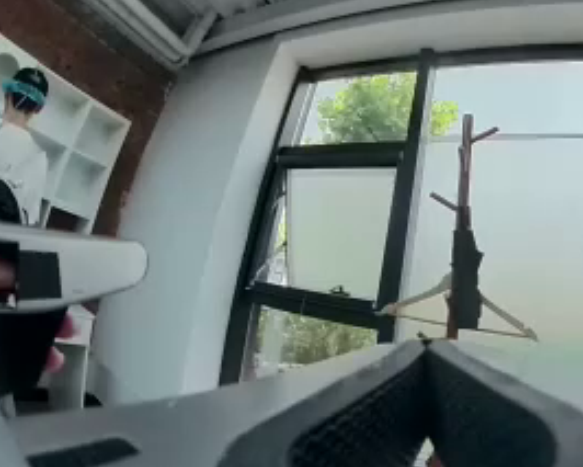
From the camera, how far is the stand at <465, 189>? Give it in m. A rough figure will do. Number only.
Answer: 0.8
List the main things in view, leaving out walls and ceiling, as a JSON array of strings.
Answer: ["person", "white shelving unit", "window", "tree", "coat rack", "clothes hanger", "gripper"]
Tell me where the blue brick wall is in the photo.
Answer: The brick wall at the upper left is reddish-brown, not blue.
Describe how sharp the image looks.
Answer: Soft and slightly blurry
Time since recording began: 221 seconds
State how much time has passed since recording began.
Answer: 221 seconds have passed since recording began.
